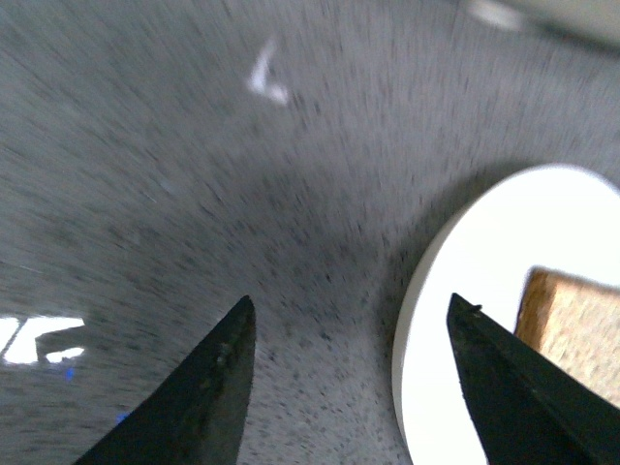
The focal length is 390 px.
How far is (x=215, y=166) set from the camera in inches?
6.02

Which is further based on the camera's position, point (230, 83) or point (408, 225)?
point (408, 225)

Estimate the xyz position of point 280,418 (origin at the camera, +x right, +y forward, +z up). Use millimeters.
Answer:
(-12, 158, -74)

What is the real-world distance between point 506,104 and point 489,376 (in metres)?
0.188

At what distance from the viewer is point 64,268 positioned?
0.130 m

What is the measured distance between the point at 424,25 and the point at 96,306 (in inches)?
7.84

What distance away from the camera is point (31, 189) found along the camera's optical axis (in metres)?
0.128

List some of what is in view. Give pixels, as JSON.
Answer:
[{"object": "plate", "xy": [456, 288]}]

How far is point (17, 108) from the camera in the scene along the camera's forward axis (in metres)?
0.128

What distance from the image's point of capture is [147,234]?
142 mm

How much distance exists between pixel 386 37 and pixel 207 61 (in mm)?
90

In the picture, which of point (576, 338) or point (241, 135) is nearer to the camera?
point (241, 135)

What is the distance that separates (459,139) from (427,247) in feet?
0.204

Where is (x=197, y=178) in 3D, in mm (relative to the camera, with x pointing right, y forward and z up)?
(-44, 150, 23)

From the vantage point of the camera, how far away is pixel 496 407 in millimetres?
79

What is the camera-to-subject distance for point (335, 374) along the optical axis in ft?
0.554

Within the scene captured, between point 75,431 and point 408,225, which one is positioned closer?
point 75,431

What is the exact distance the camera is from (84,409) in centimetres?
13.0
